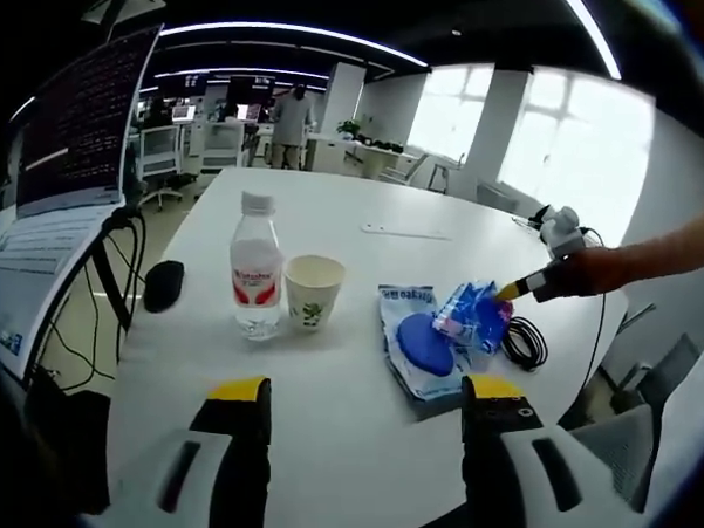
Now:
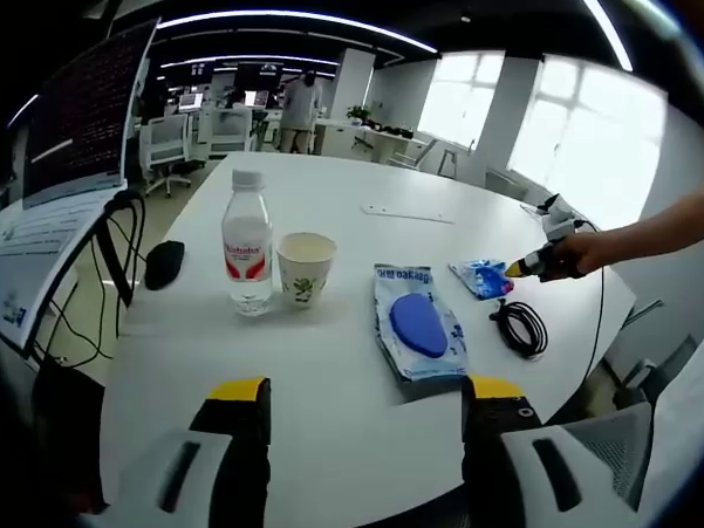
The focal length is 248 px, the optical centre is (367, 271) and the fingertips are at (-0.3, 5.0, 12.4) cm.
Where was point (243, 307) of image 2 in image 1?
[249, 331]
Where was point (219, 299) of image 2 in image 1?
[223, 322]
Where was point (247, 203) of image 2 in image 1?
[257, 227]
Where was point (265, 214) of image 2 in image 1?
[275, 239]
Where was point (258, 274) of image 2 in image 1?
[268, 300]
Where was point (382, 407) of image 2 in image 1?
[392, 428]
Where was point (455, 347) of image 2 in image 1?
[460, 364]
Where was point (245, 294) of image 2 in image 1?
[252, 319]
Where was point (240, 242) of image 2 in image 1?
[251, 268]
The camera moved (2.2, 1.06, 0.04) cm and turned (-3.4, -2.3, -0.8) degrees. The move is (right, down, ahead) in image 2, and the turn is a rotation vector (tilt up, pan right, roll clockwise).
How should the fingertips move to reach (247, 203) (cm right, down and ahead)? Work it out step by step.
Same point in image 1: (257, 227)
Lens distortion: too large to triangulate
Depth ≈ 20.5 cm
Right of the camera ≈ -11.1 cm
Down from the camera ≈ -6.3 cm
Offset = (right, down, depth) − fingertips = (-11.1, -6.3, 20.5) − (-0.3, 5.0, 12.4) = (-10.8, -11.3, 8.1) cm
Between the fingers? no
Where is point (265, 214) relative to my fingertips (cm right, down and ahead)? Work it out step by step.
Same point in image 1: (275, 239)
Lens distortion: too large to triangulate
Depth ≈ 22.1 cm
Right of the camera ≈ -9.9 cm
Down from the camera ≈ -5.5 cm
Offset = (right, down, depth) − fingertips = (-9.9, -5.5, 22.1) − (-0.3, 5.0, 12.4) = (-9.6, -10.5, 9.7) cm
Between the fingers? no
